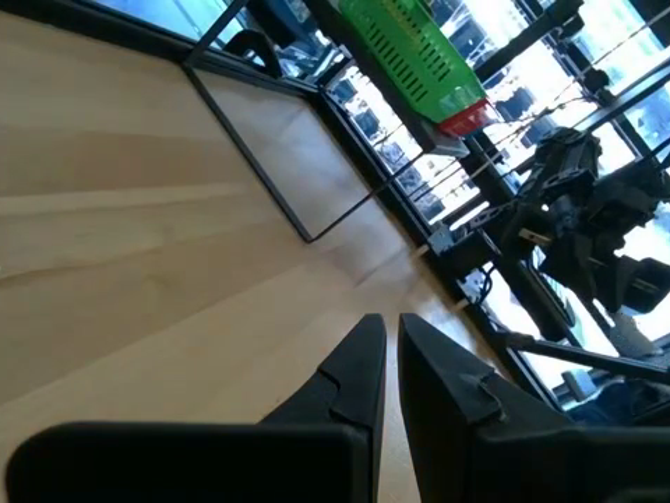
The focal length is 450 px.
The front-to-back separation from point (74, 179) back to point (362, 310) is 18cm.
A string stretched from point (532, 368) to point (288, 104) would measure 59cm.
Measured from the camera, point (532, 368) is 77cm away.
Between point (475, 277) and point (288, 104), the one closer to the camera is point (288, 104).
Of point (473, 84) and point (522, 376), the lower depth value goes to point (473, 84).
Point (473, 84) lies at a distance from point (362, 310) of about 23cm.
